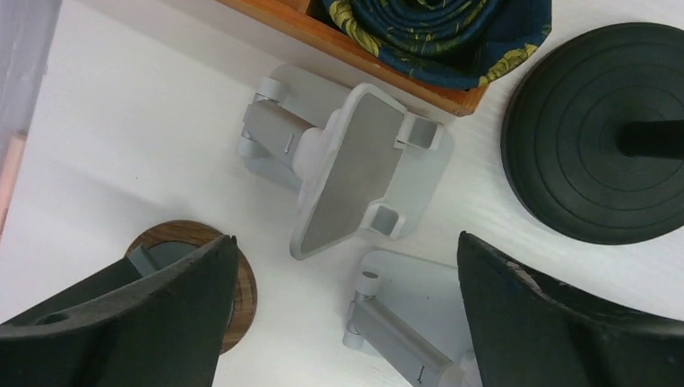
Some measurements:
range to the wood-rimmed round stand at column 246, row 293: 24.4cm
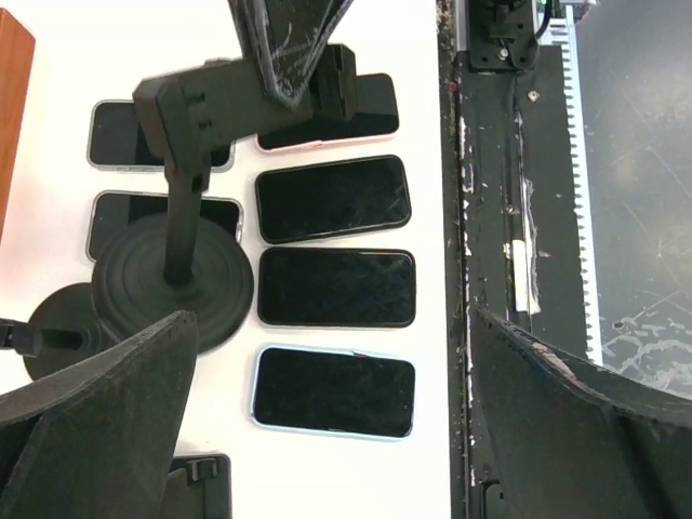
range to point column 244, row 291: 34.4cm
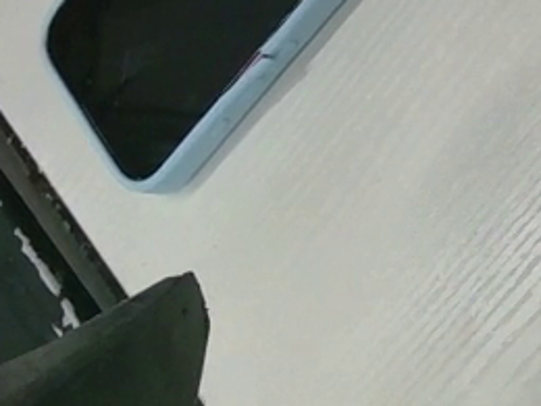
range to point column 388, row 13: 23.6cm
